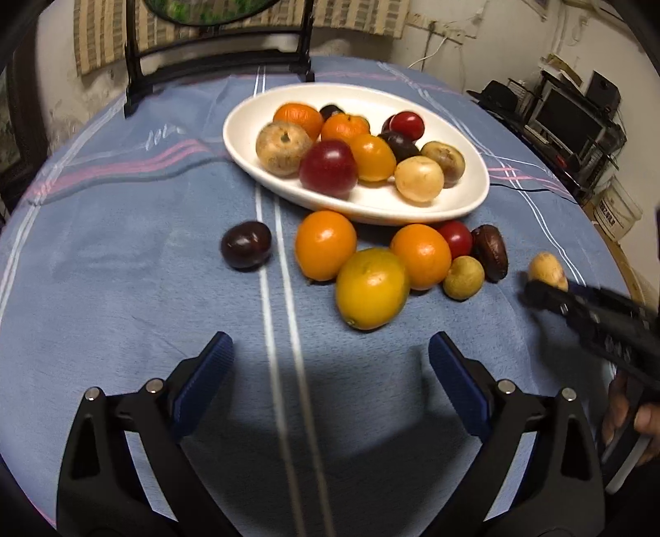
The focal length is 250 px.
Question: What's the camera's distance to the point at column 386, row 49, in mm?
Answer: ~832 millimeters.

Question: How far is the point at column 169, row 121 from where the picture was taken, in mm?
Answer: ~240 millimeters.

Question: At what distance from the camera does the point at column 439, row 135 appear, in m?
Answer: ~0.258 meters.

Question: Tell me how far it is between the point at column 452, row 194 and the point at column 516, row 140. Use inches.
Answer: ~15.1 inches.

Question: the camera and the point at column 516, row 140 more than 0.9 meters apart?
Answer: No.

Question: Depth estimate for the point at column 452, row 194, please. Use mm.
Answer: ~203 millimeters.

